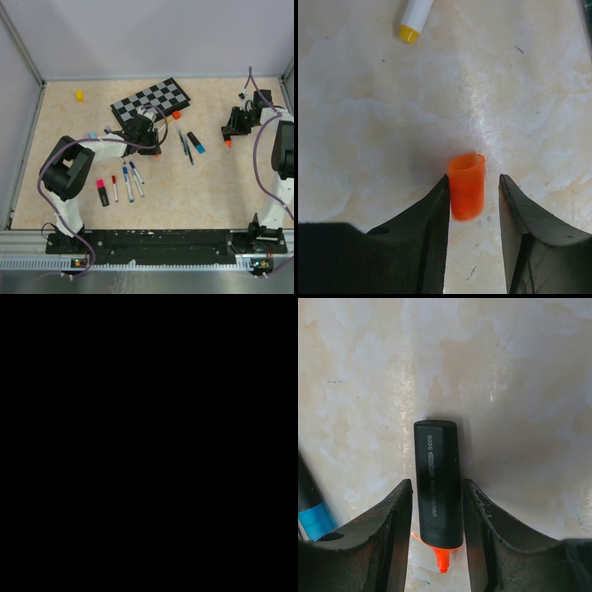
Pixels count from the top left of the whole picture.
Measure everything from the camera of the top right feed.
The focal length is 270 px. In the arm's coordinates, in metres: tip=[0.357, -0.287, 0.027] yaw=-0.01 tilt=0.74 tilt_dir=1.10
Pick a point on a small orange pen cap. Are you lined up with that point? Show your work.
Small orange pen cap: at (467, 195)
Spot straight below the gripper: (476, 181)
Error right in the picture ≈ -0.010 m
Error up in the picture ≈ -0.003 m
Picture right, in the arm's axes = (cos(yaw), sin(yaw)) = (cos(-0.01), sin(-0.01)) = (1.000, -0.010)
Picture up, in the arm's axes = (-sin(yaw), cos(yaw)) = (0.010, 1.000)
Move = error right × picture right + error up × picture up = -0.010 × (1.000, -0.010) + (-0.003) × (0.010, 1.000) = (-0.010, -0.003) m
New position = tip + move = (0.357, -0.287) + (-0.010, -0.003) = (0.347, -0.290) m
Distance to move = √((-0.010)² + (-0.003)²) = 0.010 m
Lined up (within 0.02 m)? 0.010 < 0.02, so yes
